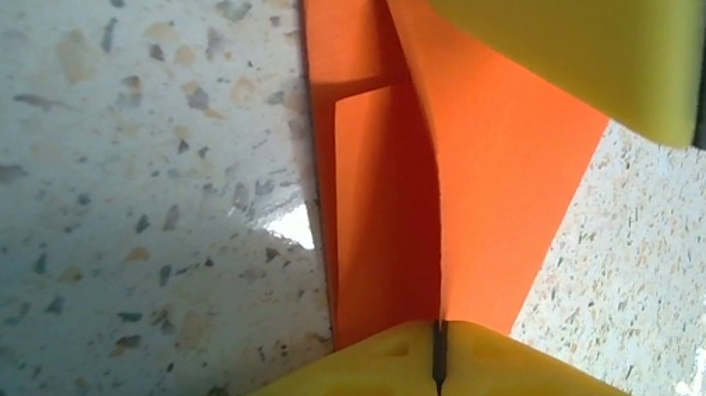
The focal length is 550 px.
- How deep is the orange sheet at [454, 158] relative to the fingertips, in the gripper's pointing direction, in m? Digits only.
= 0.022
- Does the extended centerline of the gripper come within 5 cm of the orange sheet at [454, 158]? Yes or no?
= Yes
